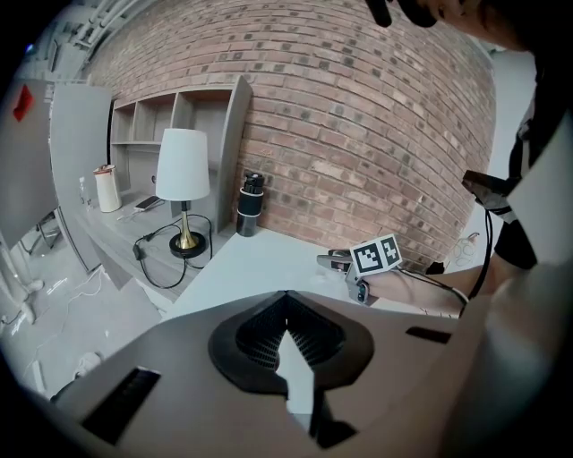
[request] Range to the lamp near (183, 192)? Round it.
[reply] The depth of the lamp near (183, 192) is 28 centimetres.
[request] Depth to pixel (404, 292), please. Round it.
[reply] The estimated depth of pixel (404, 292) from the camera is 23 centimetres.
[request] Estimate depth: pixel (380, 200). Round it.
[reply] The z-distance from the camera to pixel (380, 200) is 52 centimetres.
